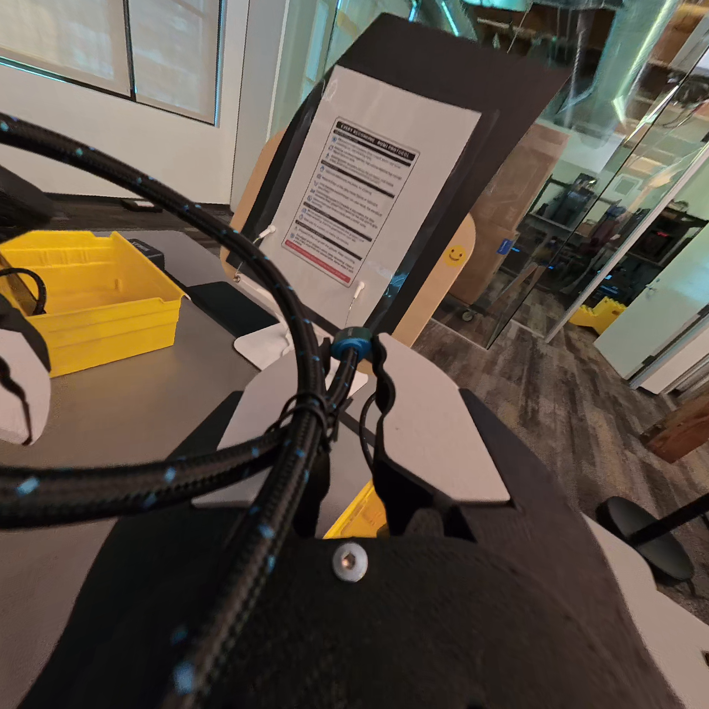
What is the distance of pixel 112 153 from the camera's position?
7.613 feet

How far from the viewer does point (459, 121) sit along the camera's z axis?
12.76 inches

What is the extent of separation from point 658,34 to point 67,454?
5.303 m

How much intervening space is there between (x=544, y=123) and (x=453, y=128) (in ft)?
21.150

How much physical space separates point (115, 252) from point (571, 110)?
655.6 centimetres

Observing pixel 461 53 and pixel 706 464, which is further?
pixel 706 464

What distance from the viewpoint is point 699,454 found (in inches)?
97.42

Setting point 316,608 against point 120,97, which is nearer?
point 316,608

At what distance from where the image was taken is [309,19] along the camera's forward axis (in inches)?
104.17

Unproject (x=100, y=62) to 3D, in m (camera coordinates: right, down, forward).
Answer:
(-1.766, -2.034, 2.073)

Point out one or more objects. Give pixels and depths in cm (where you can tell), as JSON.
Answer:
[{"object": "printed sheet", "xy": [368, 199], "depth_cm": 37.8}, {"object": "black braided HDMI cable", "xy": [215, 226]}]

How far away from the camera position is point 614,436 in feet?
7.373

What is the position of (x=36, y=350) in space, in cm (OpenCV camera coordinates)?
(-23.1, -0.3, 21.6)

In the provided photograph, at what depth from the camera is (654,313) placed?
3.382 m

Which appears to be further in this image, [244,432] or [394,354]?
[394,354]

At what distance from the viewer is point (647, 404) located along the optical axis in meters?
2.983

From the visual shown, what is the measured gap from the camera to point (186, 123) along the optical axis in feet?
8.621

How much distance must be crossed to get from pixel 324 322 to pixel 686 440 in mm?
2980
